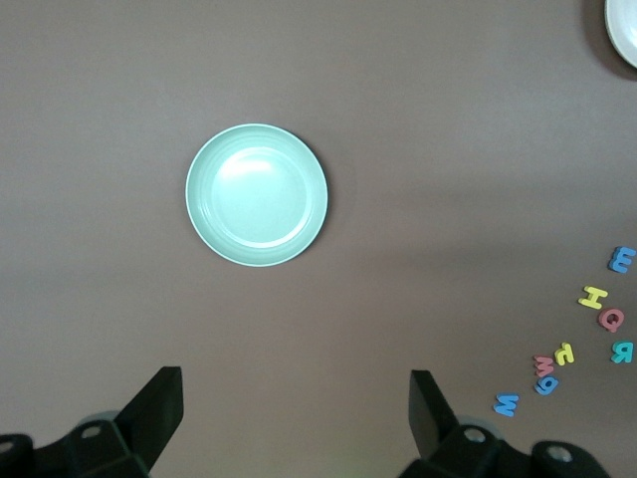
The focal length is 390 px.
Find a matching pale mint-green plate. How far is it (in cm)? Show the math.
Pixel: (255, 183)
Edges: (256, 124), (256, 266)
Size in the image = 266 - 124 = 142 px
Actual size ≈ 19.9 cm
Distance from the camera = focal length · actual size / size in the image = 390 · 19.9 / 142 = 54.7 cm
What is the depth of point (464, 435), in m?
0.10
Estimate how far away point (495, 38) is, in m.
0.51
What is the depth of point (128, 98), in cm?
53.7
